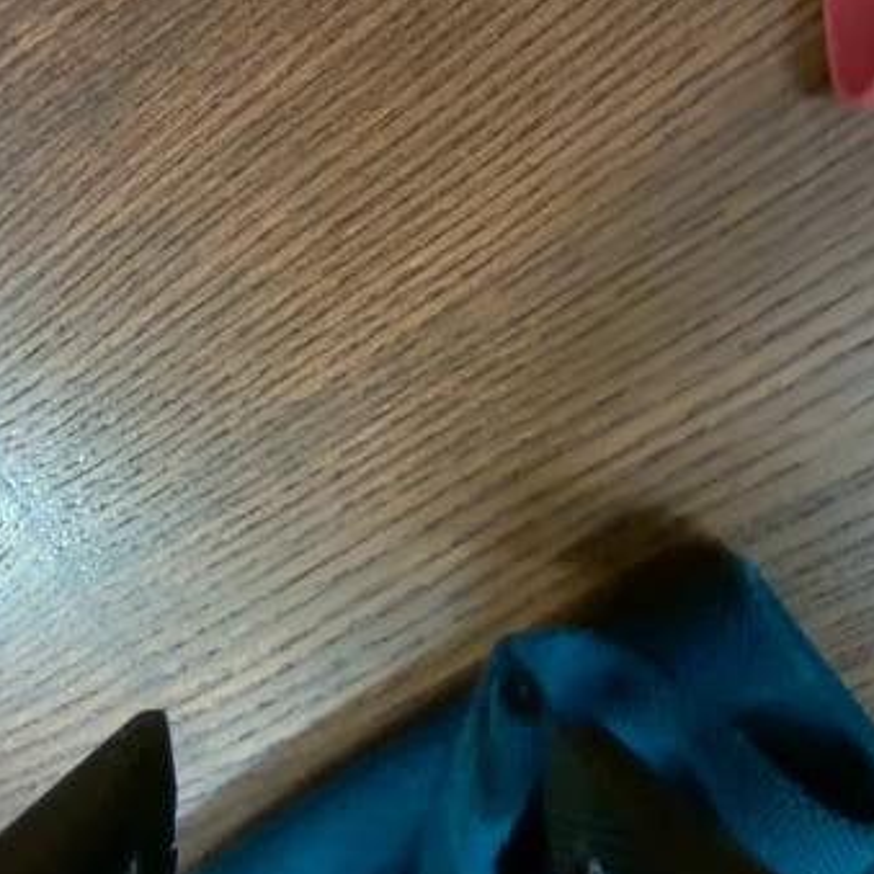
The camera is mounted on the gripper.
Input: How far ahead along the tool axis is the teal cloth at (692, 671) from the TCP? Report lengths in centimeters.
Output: 2.0 centimeters
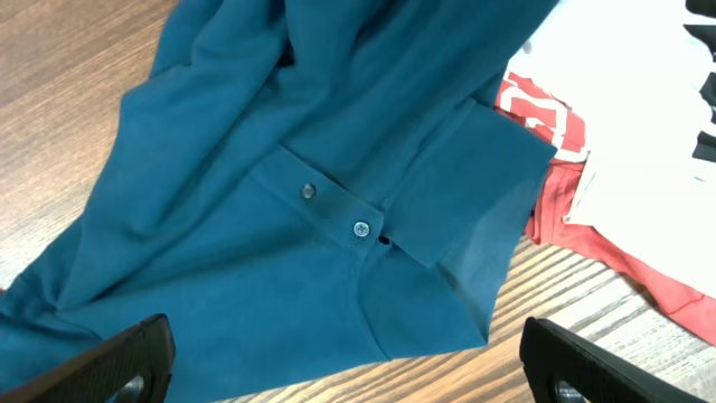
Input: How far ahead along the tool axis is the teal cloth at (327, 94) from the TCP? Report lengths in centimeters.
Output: 20.4 centimeters
